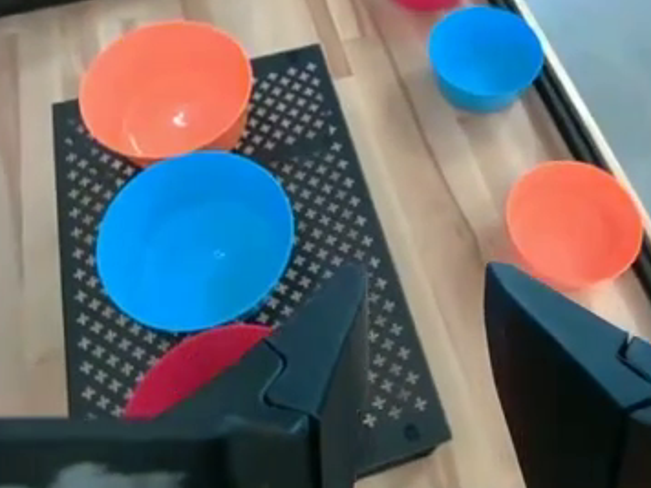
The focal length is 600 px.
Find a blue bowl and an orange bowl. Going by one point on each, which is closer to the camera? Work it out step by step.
Blue bowl: at (196, 223), depth: about 39.9 cm
Orange bowl: at (163, 95), depth: about 46.1 cm
Depths: 39.9 < 46.1
Answer: blue bowl
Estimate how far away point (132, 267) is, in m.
0.383
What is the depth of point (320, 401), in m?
0.061
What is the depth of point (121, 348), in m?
0.376
